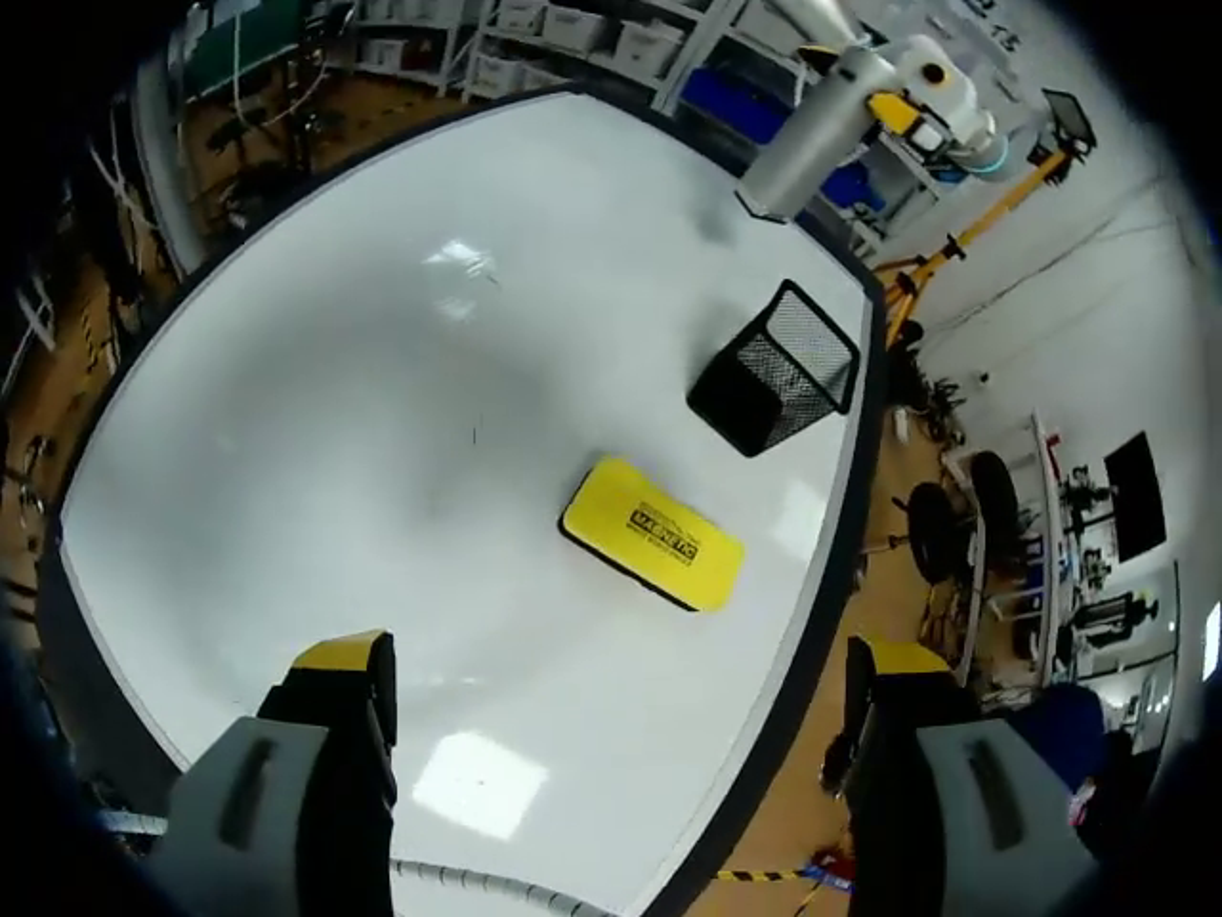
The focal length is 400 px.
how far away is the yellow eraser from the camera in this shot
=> 0.225 metres
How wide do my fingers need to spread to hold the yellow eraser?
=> 0.050 metres
